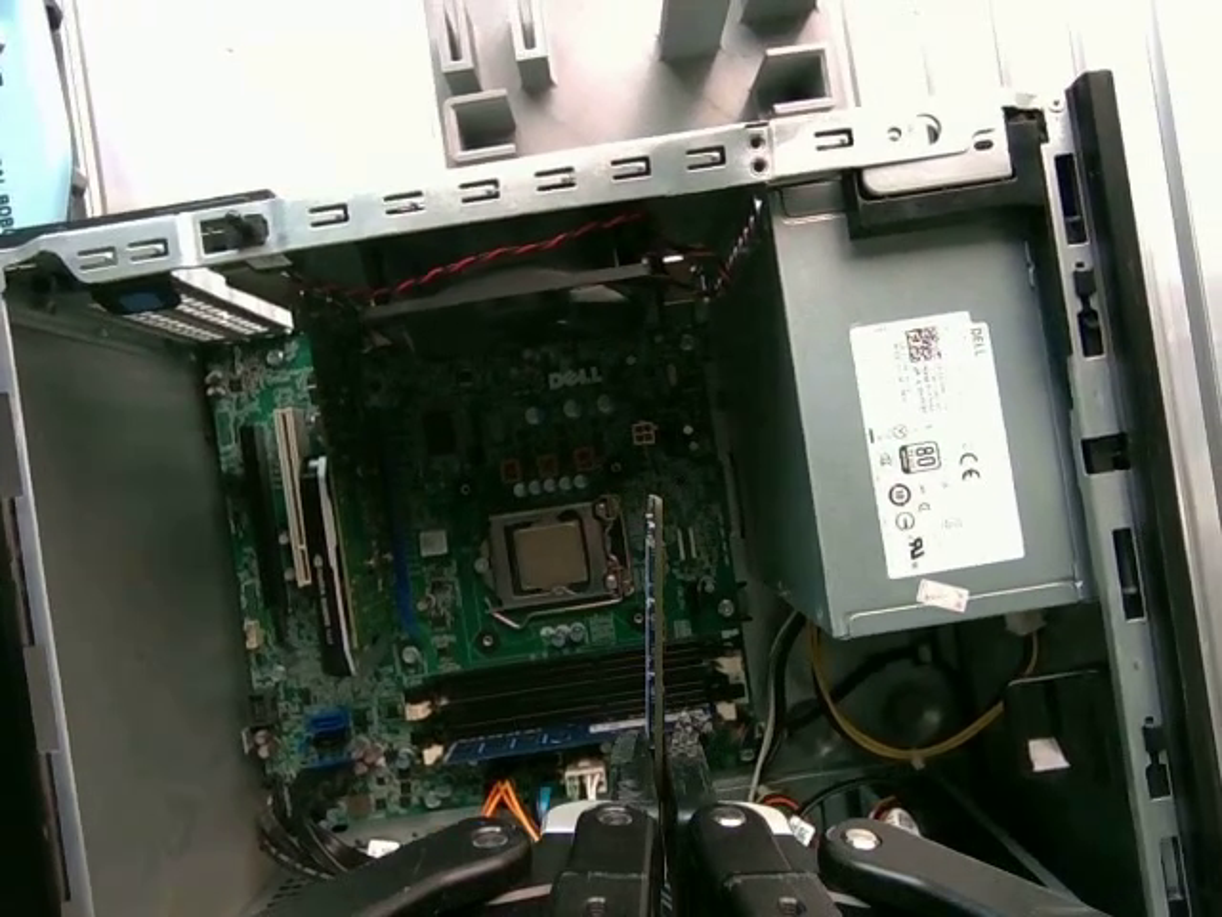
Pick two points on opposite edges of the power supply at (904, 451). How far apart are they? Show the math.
Physical size ~ 11.8 cm
Opposite edges: (881, 240), (923, 624)
Size in the image = sqrt((923 - 881)**2 + (624 - 240)**2) = 386 px
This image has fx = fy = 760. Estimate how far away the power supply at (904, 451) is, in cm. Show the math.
Distance = focal length * physical size / size in the image = 760 * 11.8 / 386 = 23.2 cm
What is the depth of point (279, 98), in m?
0.39
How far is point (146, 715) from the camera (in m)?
0.30
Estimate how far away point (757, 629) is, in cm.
37.9
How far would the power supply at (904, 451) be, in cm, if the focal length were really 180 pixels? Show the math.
Distance = focal length * physical size / size in the image = 180 * 11.8 / 386 = 5.5 cm
